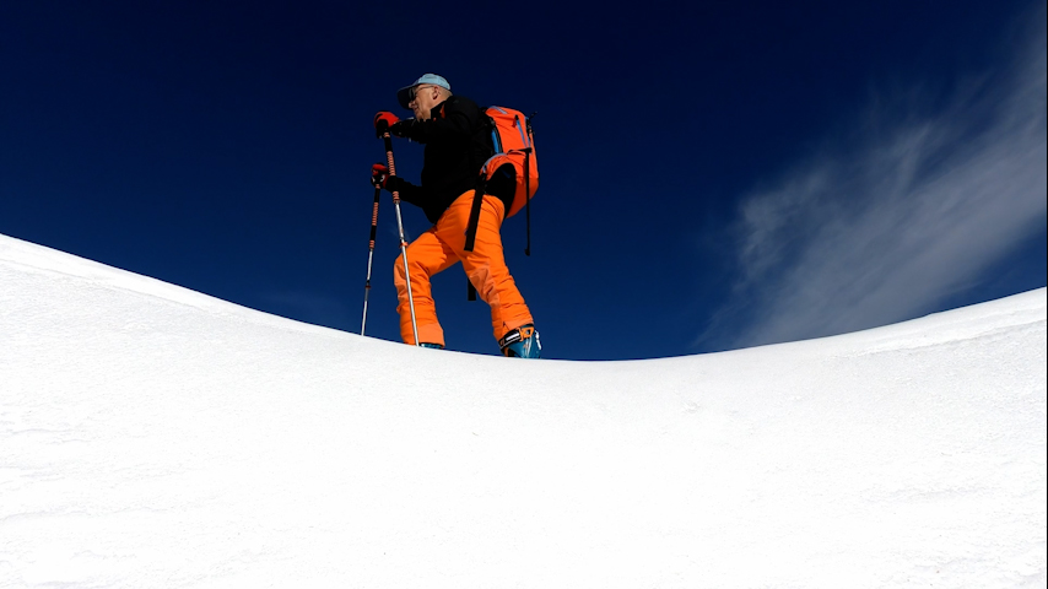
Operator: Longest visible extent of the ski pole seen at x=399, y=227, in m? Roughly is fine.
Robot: 1.4
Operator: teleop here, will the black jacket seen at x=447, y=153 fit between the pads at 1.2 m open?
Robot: yes
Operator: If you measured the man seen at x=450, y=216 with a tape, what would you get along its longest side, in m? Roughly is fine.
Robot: 1.7
